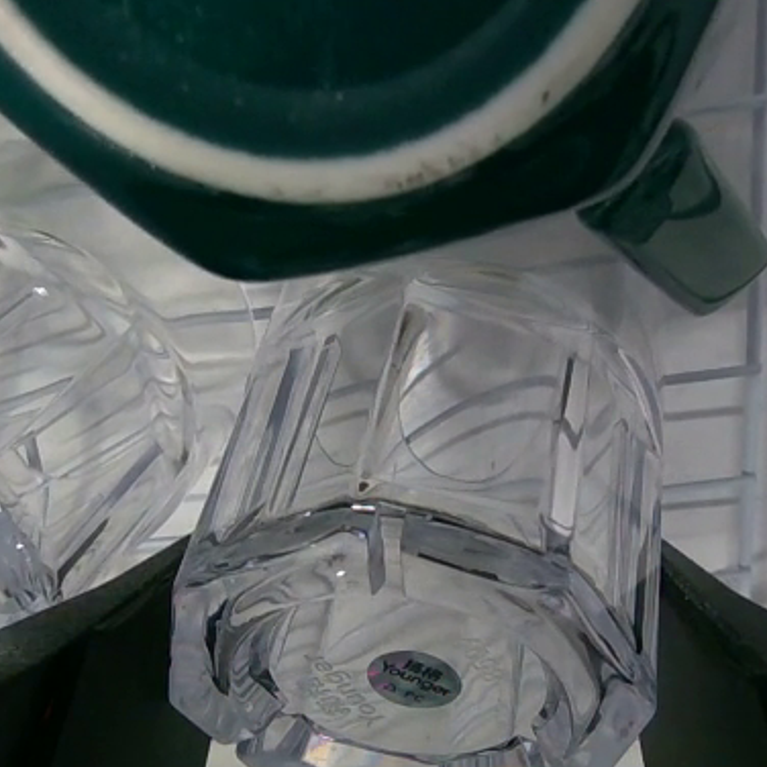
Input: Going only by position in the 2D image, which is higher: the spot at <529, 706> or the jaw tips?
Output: The jaw tips.
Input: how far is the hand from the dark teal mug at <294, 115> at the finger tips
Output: 10.6 cm.
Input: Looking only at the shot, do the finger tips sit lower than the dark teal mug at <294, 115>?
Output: Yes.
